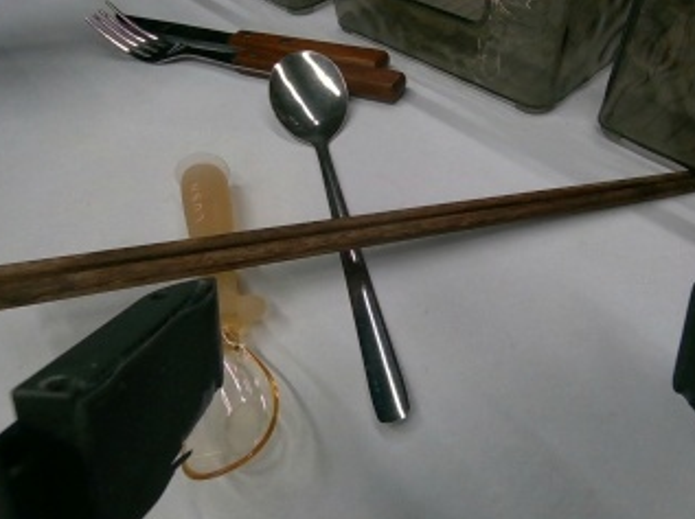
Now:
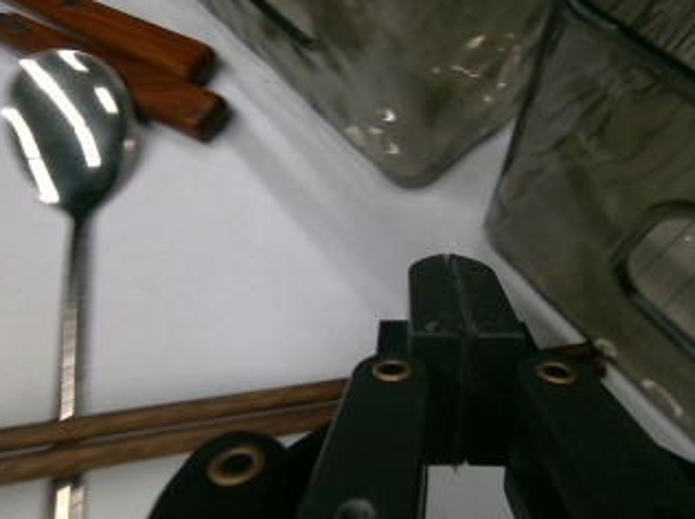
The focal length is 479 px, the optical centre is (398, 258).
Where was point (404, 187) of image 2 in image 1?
[534, 114]
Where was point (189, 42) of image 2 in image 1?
[372, 50]
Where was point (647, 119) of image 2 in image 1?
out of view
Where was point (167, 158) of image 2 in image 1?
[367, 114]
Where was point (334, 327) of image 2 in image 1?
[512, 182]
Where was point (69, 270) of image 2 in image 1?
[320, 170]
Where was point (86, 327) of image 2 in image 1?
[341, 196]
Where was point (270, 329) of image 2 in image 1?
[469, 187]
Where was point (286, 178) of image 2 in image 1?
[453, 116]
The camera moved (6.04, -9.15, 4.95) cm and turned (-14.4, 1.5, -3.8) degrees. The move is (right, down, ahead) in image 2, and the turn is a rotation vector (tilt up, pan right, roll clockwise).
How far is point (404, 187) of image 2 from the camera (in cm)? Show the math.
In image 1: (534, 114)
Lens distortion: small
Corrected for the turn = (534, 114) rotated by (14.4, -1.5, 3.8) degrees = (550, -19)
Shift in y = -19 − 187 = -206 px
Pixels from centre = -19 − 258 = -277 px
Depth = (focal length × move down − pixels from centre × move ahead) / shift = (479 × (-9.15) − (-277) × 4.95) / (-206) = (-4382.85 − (-1371.15)) / (-206) = -3011.7 / (-206) = 14.6 cm
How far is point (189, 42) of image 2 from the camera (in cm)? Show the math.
In image 1: (372, 50)
Lens distortion: small
Corrected for the turn = (372, 50) rotated by (14.4, -1.5, 3.8) degrees = (375, -117)
Shift in x = 375 − 189 = 186 px
Pixels from centre = 375 − 398 = -23 px
Depth = (focal length × move right − pixels from centre × move ahead) / shift = (479 × 6.04 − (-23) × 4.95) / 186 = (2893.16 − (-113.85)) / 186 = 3007.01 / 186 = 16.2 cm
